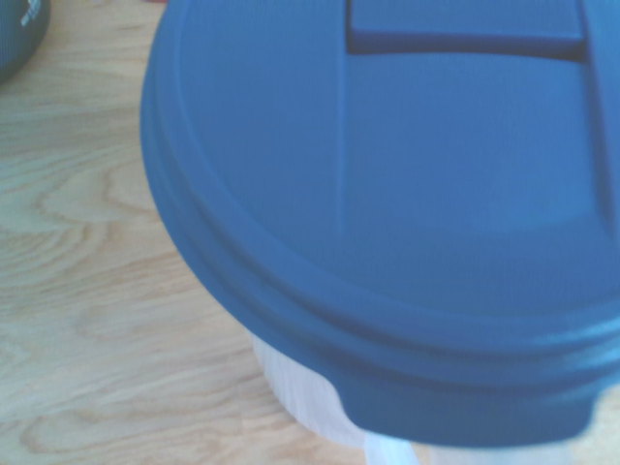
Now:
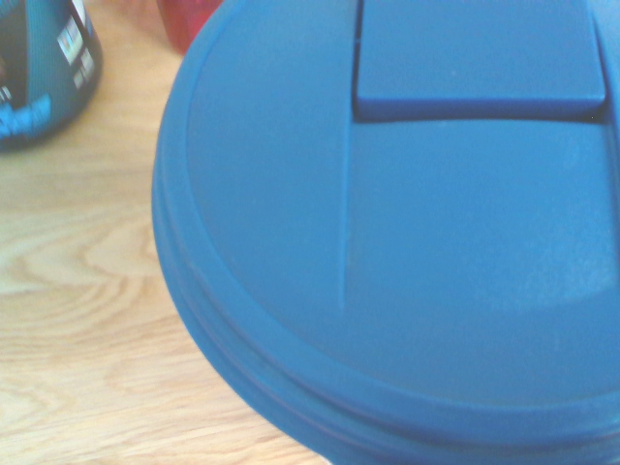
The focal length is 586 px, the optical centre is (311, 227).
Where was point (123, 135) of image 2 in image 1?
[77, 78]
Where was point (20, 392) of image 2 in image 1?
out of view
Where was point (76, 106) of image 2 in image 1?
[24, 48]
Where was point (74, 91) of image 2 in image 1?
[22, 35]
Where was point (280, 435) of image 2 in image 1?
[262, 372]
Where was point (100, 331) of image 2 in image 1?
[65, 280]
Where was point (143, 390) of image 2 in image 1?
[116, 337]
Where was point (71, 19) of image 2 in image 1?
out of view
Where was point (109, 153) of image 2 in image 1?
[63, 98]
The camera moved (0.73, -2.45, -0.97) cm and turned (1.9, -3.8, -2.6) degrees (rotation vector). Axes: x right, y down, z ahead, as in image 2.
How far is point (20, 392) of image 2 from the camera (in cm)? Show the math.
In image 1: out of view, so can't triangulate
Depth by eye ≈ 31.2 cm
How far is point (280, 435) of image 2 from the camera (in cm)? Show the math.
In image 1: (262, 372)
Lens distortion: small
Corrected for the turn = (262, 372) rotated by (-1.9, 3.8, 2.6) degrees = (294, 391)
Shift in y = 391 - 435 = -44 px
Pixels from centre = 391 - 227 = 164 px
Depth = (focal length × move down - pixels from centre × move ahead) / shift = (586 × (-2.45) - 164 × (-0.97)) / (-44) = (-1435.7 - (-159.08)) / (-44) = -1276.62 / (-44) = 29.0 cm
